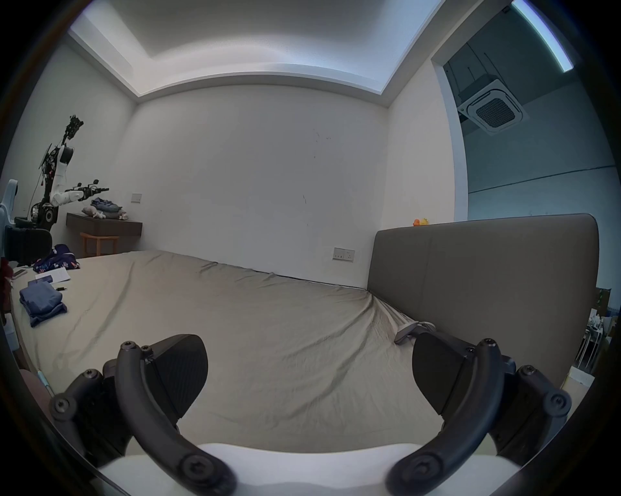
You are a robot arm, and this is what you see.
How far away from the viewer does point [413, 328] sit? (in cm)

55 cm

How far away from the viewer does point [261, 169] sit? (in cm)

140 cm

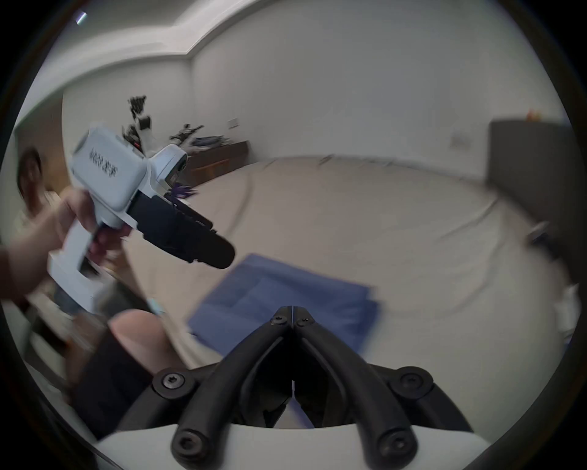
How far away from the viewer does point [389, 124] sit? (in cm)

96 cm

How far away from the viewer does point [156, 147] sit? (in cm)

104 cm

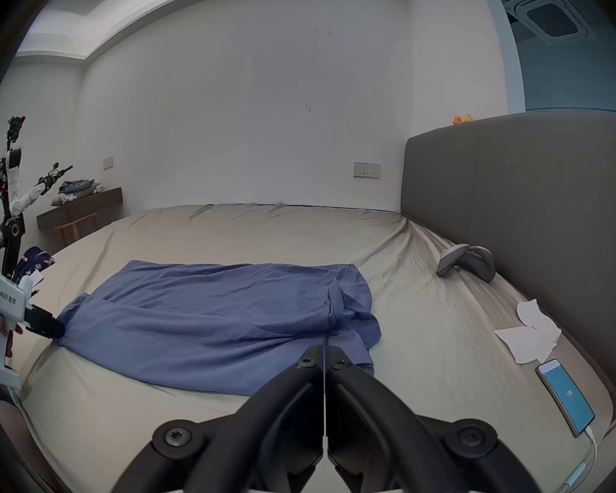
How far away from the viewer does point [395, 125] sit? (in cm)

115 cm

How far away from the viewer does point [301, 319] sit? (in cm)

29 cm

